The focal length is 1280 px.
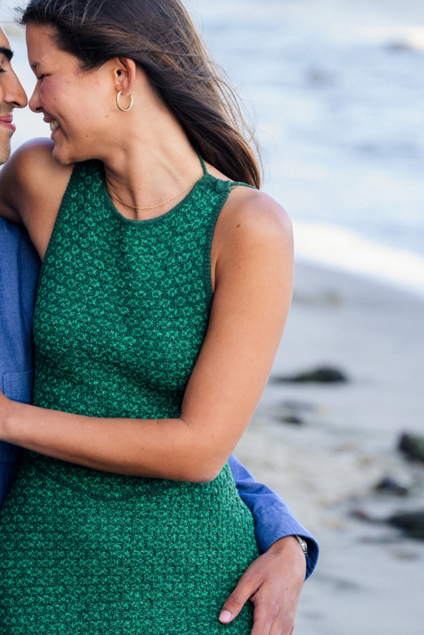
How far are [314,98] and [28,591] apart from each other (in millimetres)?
21627

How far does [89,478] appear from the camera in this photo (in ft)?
7.70

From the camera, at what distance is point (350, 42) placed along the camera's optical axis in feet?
124

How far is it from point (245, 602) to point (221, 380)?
0.41m

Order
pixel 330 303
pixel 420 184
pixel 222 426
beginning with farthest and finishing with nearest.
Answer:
pixel 420 184 → pixel 330 303 → pixel 222 426

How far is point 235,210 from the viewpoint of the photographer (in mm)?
2436

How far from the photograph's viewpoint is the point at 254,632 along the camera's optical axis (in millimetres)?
2318

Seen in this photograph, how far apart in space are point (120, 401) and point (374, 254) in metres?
8.61

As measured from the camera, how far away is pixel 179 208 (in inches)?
97.8

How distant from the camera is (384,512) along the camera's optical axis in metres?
5.49

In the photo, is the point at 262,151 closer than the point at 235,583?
No

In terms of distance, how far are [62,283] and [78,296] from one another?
0.05 metres

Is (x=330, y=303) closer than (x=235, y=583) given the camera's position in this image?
No

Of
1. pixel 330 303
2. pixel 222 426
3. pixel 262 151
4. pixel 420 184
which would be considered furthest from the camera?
pixel 420 184

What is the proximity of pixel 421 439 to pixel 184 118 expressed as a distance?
3.92 metres

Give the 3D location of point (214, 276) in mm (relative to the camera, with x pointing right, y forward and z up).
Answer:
(5, 2438, 78)

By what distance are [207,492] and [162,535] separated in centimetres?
14

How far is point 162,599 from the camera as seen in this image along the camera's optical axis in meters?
2.28

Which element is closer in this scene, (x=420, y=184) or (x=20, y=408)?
(x=20, y=408)

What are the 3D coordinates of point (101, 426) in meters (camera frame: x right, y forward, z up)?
(-0.19, 2.26, -0.19)

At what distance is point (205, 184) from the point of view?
8.22 ft

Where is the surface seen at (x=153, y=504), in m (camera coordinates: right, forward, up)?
(-0.11, 2.34, -0.34)

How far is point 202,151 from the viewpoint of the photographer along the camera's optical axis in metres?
2.58
